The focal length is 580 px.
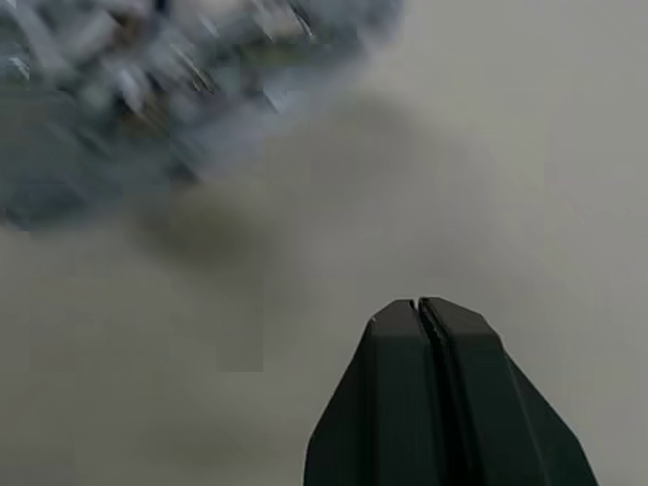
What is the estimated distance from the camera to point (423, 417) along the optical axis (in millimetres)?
63

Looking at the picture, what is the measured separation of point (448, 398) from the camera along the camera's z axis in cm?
6.7

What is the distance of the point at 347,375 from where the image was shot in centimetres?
7.4

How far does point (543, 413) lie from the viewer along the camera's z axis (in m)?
0.066

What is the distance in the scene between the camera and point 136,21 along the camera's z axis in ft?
0.602

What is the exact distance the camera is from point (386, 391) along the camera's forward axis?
0.065m

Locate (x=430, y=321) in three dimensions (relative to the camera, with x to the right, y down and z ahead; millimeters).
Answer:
(15, 11, 81)

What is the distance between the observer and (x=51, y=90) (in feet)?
0.554

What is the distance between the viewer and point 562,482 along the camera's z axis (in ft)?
0.192

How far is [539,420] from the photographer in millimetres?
65

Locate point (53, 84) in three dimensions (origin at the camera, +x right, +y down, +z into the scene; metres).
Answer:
(-0.077, -0.045, 0.169)

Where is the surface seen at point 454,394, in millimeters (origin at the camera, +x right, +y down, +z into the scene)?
(15, 18, 66)
